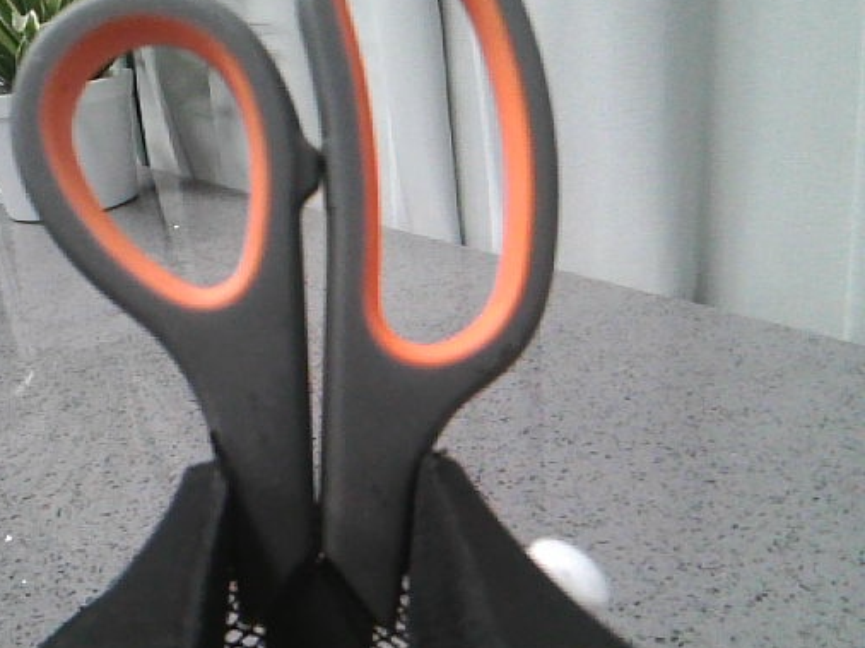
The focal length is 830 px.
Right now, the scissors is 15mm from the gripper tips.
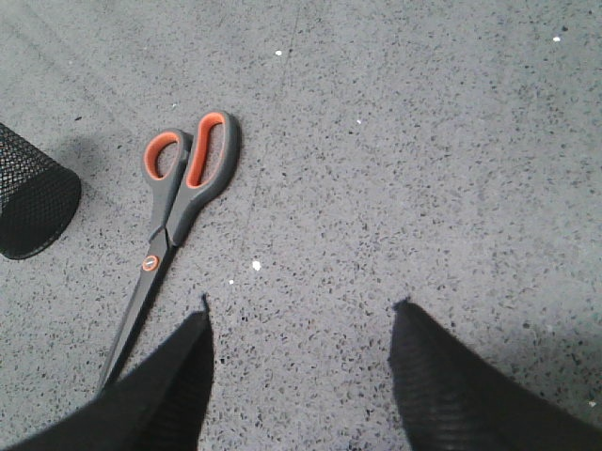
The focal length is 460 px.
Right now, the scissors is 211mm from the gripper tips.
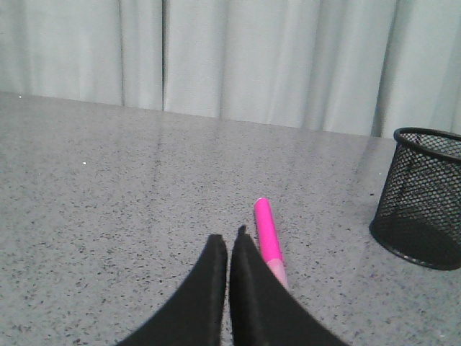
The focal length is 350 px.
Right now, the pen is 156mm from the gripper tips.
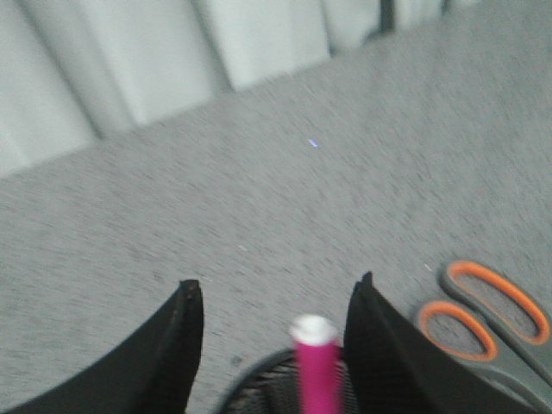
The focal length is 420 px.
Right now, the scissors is 192mm from the gripper tips.
